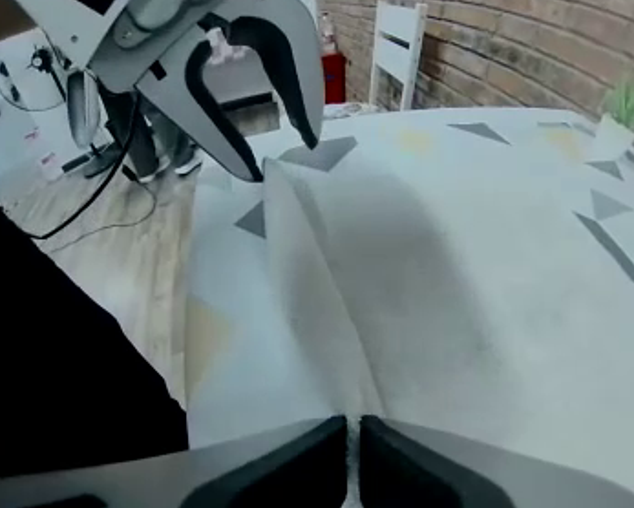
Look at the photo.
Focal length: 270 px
**Can you tell me which is farther away, the point at column 227, row 238 or the towel @ column 317, row 295?**
The point at column 227, row 238.

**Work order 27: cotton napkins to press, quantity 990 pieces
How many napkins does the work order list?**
990 pieces

**How far is the towel @ column 317, row 295 away from the point at column 227, row 238?**
0.086 meters.

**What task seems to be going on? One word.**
Folding

**distance camera the point at column 612, row 249**
0.152 meters.

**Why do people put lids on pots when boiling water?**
A lid traps heat, so the water boils faster and uses less energy.

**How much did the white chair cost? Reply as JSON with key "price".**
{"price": "can't tell from the photo"}

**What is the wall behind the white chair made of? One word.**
Brick

